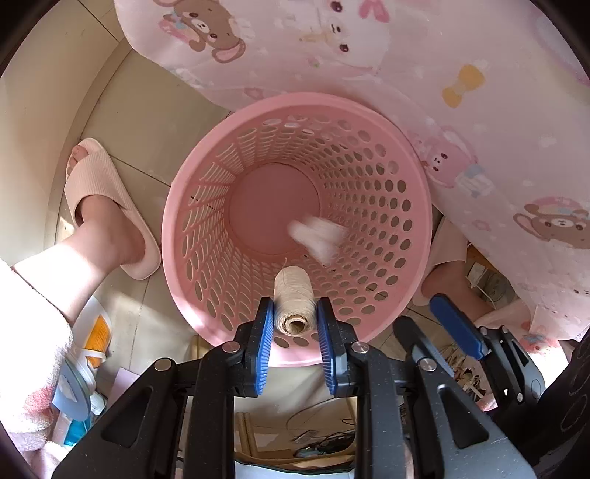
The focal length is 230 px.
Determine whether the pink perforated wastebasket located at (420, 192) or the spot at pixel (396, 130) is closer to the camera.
the spot at pixel (396, 130)
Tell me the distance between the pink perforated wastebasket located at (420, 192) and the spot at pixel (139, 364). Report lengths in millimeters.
roughly 647 mm
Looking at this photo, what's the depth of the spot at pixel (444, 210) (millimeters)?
roughly 207 mm
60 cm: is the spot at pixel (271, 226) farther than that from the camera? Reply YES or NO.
NO
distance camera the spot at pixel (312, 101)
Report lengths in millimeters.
roughly 137 mm
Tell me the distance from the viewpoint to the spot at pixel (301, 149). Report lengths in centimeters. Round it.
roughly 27 cm
